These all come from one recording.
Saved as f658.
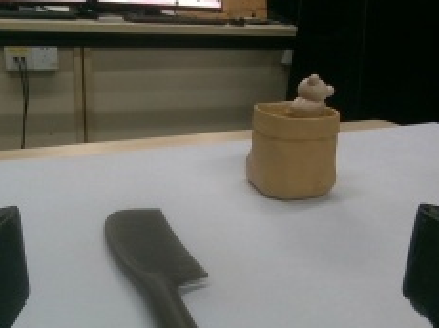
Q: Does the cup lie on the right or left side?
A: Right.
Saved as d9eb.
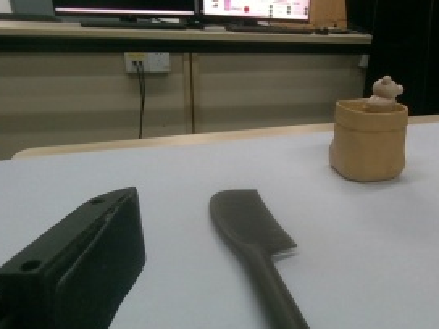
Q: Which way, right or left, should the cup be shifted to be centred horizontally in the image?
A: Left.
